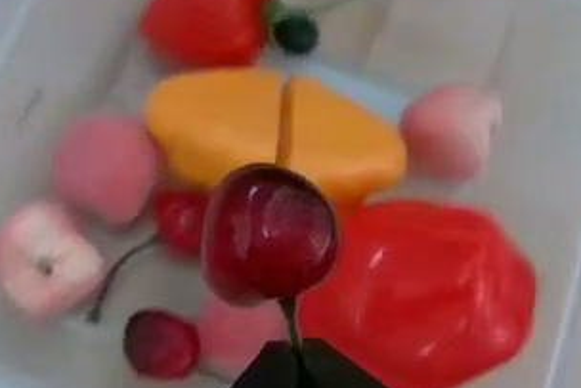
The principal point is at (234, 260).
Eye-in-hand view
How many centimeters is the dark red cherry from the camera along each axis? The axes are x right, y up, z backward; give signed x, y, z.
[0.5, 0.3, -9.4]

